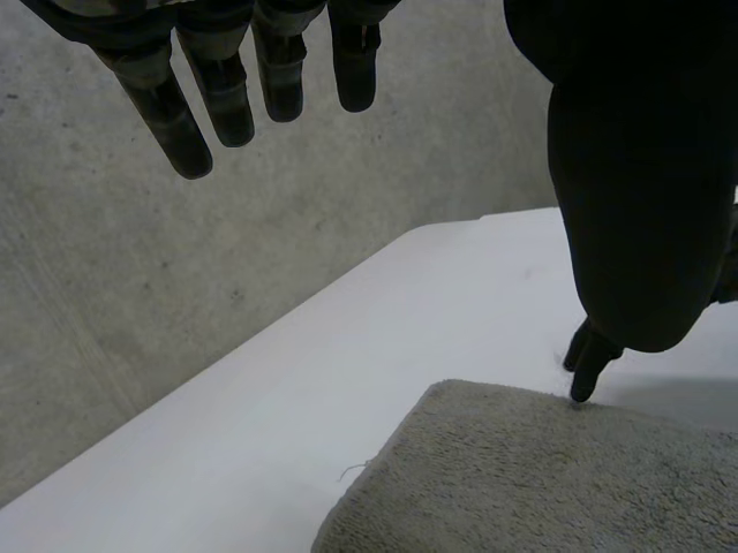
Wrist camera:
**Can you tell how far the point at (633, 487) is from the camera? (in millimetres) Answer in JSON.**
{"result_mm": 248}

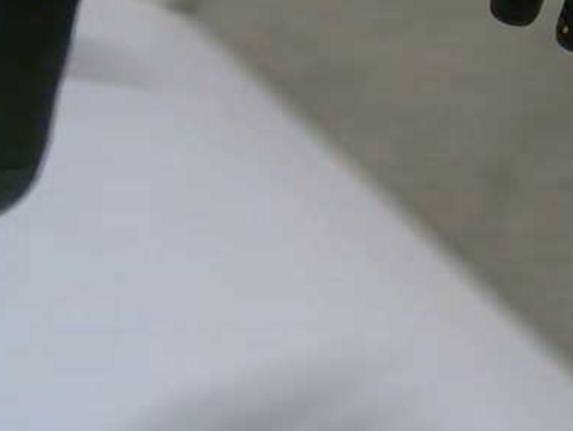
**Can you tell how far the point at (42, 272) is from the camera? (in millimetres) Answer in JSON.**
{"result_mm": 338}

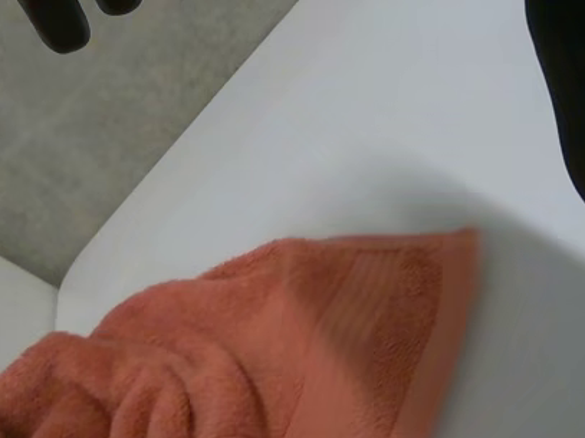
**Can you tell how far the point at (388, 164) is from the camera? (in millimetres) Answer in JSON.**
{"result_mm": 312}

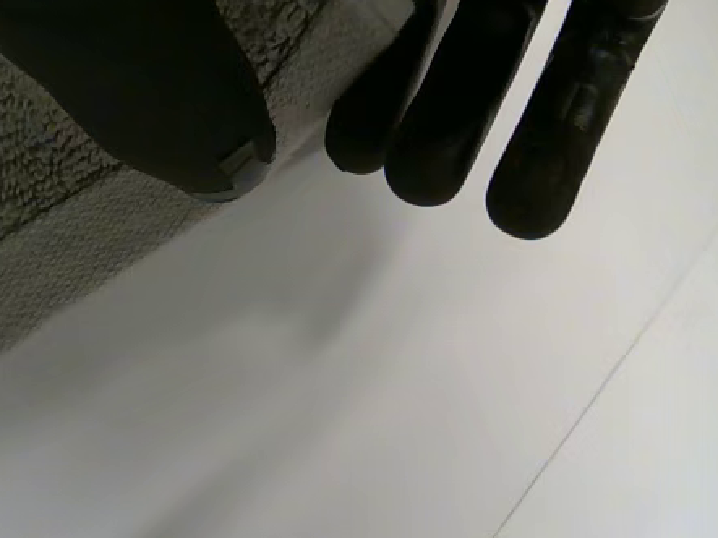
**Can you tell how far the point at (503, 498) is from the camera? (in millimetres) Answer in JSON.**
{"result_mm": 227}

